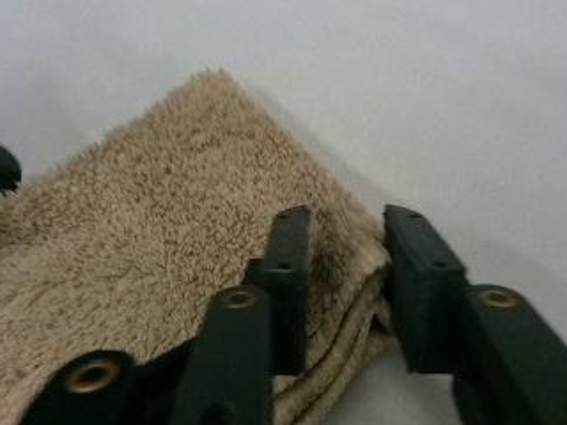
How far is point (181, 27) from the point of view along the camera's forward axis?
208mm

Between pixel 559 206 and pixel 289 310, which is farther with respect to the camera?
pixel 559 206

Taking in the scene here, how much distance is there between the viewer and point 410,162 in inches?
5.38

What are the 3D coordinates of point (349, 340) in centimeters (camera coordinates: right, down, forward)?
(1.5, 2.9, 8.7)

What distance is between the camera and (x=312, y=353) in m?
0.085

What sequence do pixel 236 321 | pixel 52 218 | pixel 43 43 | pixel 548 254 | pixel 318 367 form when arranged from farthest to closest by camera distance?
1. pixel 43 43
2. pixel 52 218
3. pixel 548 254
4. pixel 318 367
5. pixel 236 321

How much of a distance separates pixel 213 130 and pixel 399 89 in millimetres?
76

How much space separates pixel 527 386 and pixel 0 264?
0.140 meters

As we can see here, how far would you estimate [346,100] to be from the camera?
0.516ft

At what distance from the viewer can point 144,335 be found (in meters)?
0.098

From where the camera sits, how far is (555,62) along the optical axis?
0.462 feet

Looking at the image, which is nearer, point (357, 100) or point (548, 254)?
point (548, 254)

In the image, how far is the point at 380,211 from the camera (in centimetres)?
13.0

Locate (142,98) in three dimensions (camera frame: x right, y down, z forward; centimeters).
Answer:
(-6.7, -5.4, 18.8)

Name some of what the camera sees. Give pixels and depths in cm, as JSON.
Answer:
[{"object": "towel", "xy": [140, 232], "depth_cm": 11.7}]

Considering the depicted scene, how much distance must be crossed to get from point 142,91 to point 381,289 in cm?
15.6

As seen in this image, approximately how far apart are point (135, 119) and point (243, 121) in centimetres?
4.7

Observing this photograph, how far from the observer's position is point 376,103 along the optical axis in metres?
0.153
